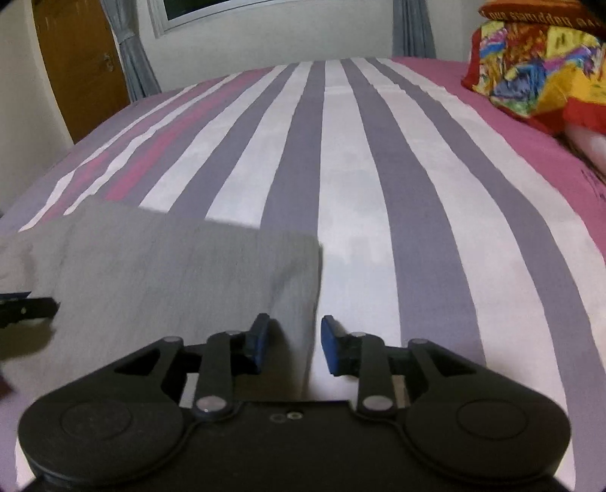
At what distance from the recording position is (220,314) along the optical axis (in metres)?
0.164

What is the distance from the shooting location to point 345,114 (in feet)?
1.248

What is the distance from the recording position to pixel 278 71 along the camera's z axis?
2.667 ft

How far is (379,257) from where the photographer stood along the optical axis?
184mm

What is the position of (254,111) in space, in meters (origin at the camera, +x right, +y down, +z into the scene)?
(-0.077, -0.262, 0.459)

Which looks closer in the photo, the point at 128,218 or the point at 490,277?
the point at 490,277

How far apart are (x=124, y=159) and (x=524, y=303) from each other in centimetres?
58.5

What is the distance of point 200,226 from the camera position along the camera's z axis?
23.1 cm

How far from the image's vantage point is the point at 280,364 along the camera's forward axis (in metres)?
0.138

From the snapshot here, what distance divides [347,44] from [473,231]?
181.1cm

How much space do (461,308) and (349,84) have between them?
1.809ft

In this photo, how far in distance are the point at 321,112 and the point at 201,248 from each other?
1.019ft

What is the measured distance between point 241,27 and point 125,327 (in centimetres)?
192.8

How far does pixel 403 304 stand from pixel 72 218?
0.398 metres

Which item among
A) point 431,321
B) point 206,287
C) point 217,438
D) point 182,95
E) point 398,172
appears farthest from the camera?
point 182,95

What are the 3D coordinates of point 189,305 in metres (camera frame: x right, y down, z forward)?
(-0.071, 0.032, 0.175)

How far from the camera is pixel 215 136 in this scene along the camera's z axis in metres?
0.398

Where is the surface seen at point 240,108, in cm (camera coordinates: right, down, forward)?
(-11.1, -29.3, 49.6)

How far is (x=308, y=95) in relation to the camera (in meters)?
0.491

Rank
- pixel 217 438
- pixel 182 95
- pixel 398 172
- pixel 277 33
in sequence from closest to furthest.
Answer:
pixel 217 438, pixel 398 172, pixel 182 95, pixel 277 33

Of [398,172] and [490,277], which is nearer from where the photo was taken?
[490,277]

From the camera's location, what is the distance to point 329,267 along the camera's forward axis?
0.185 metres
